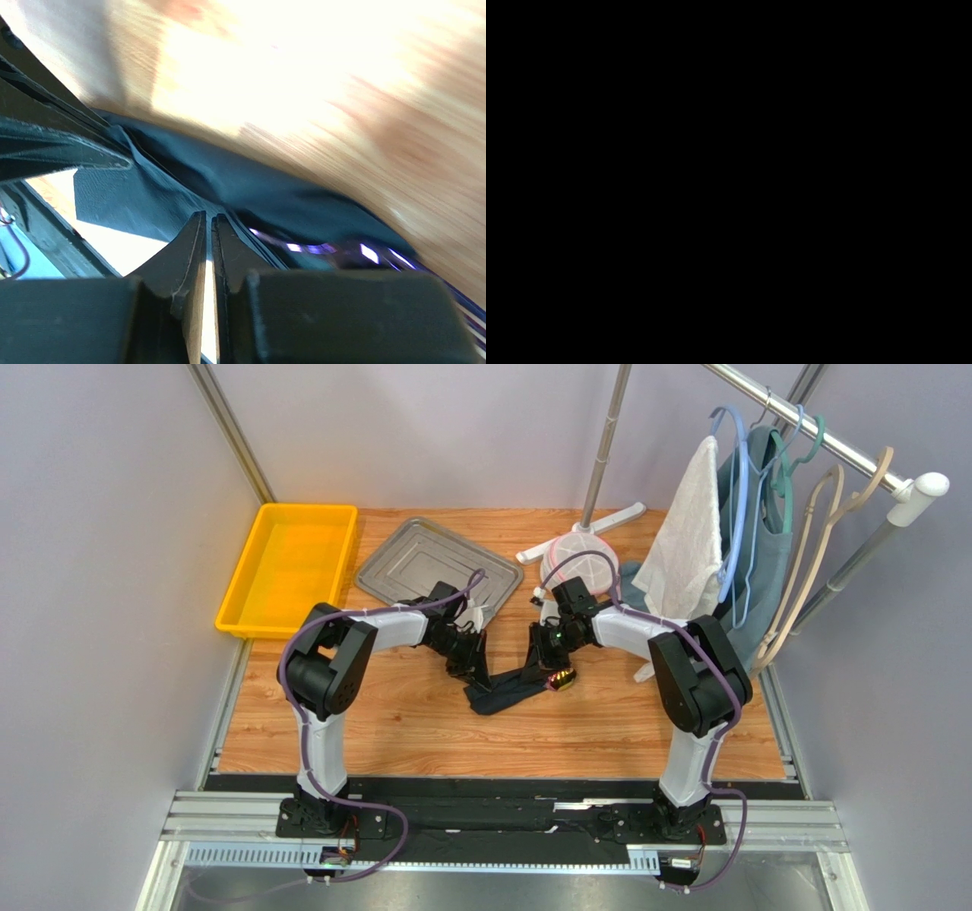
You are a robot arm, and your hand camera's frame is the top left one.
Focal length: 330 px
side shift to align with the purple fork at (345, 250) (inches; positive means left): -2
